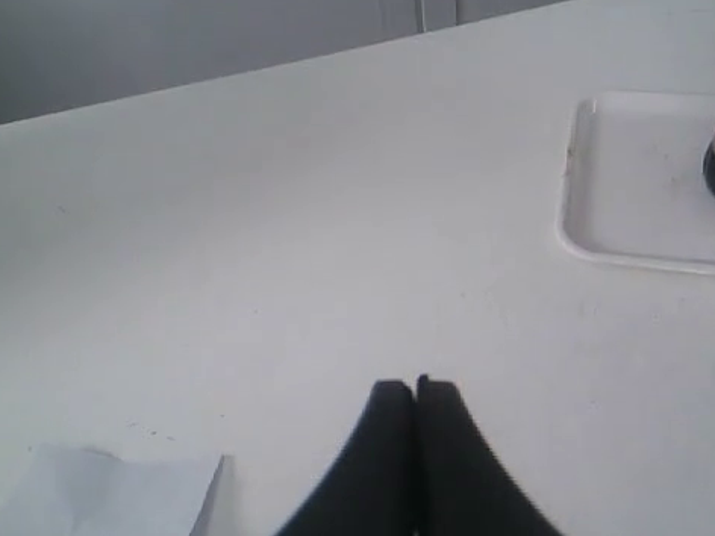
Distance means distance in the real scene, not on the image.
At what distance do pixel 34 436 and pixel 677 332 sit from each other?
0.388 meters

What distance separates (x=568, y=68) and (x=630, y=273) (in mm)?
251

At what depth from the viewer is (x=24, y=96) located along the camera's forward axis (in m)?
1.143

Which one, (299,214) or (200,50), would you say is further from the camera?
(200,50)

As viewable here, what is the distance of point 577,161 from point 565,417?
0.750 ft

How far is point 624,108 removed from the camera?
60.3 centimetres

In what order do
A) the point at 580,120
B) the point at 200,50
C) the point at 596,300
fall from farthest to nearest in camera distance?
the point at 200,50 → the point at 580,120 → the point at 596,300

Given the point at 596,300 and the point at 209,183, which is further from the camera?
the point at 209,183

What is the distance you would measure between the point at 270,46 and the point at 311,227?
0.661 metres

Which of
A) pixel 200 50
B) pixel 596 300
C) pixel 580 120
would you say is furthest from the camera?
pixel 200 50

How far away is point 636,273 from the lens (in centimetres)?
48.4

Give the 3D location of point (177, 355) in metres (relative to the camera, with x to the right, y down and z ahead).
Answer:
(-0.113, 0.055, 0.486)

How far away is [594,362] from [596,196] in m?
0.151

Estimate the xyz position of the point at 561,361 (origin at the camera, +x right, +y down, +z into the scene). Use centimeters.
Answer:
(12.2, 5.6, 44.3)

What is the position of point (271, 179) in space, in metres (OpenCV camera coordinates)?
(-0.068, -0.071, 0.601)

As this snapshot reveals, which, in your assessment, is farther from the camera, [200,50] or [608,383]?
[200,50]

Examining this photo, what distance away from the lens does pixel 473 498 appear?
0.082 meters

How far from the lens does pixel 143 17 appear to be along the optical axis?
1077 millimetres

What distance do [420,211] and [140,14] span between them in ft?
2.322

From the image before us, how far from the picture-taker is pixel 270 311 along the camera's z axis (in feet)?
1.650

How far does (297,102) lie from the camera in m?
0.674

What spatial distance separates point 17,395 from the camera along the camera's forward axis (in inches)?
18.94

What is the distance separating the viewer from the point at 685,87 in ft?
2.021
